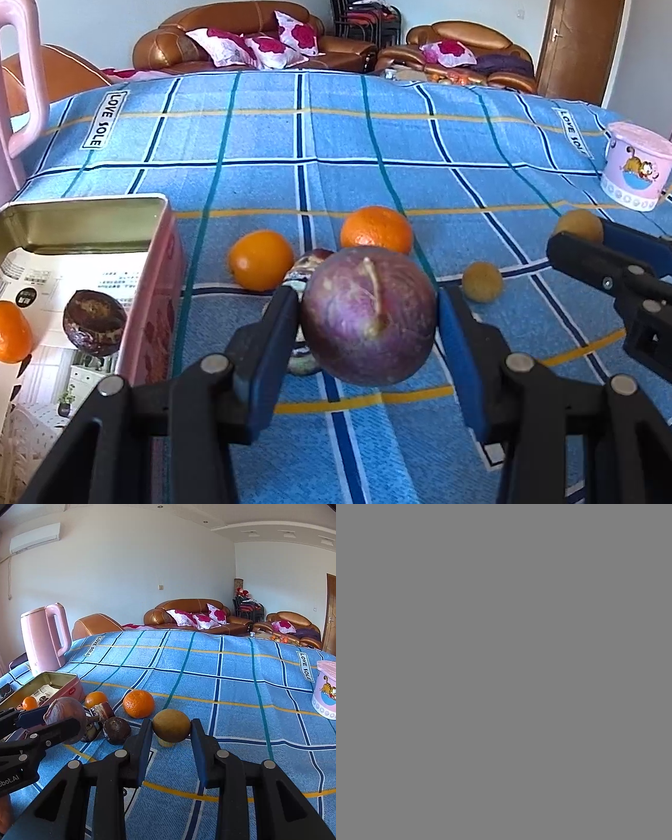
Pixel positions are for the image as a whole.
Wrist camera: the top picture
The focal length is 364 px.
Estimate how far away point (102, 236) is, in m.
0.200
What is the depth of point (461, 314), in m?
0.098
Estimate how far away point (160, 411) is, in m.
0.061
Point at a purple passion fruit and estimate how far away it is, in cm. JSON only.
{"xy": [369, 315], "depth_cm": 9.9}
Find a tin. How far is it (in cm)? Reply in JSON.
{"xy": [81, 207], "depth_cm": 18.6}
